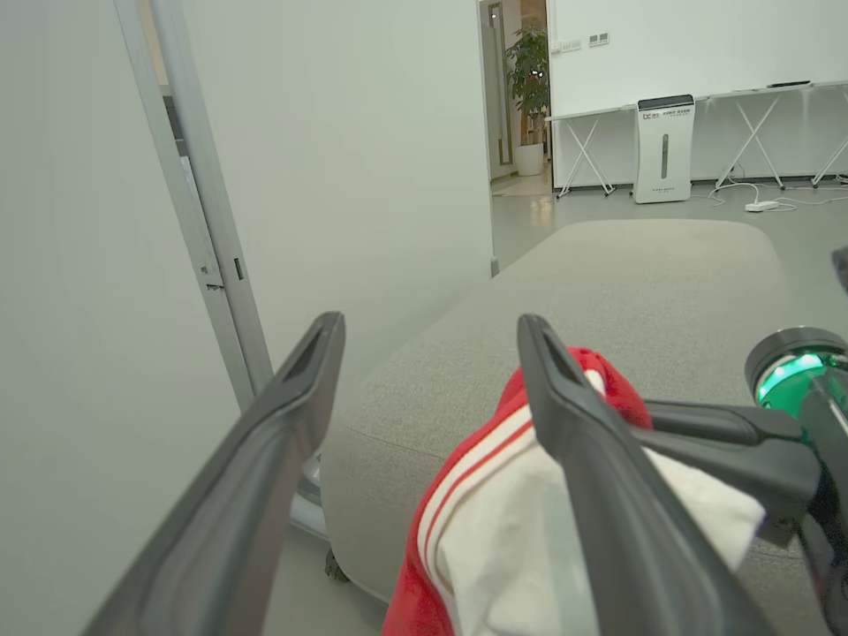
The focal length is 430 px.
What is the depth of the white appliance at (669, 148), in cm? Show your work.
True span ≈ 34.2 cm
Endpoints: (637, 147), (690, 149)
Apparent span = √((690 − 637)² + (149 − 147)²) = 53 px
Distance from the camera = focal length × true span / apparent span = 430 × 34.2 / 53 = 277.5 cm
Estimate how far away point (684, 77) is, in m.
3.041
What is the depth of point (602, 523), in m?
0.063
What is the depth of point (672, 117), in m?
2.867
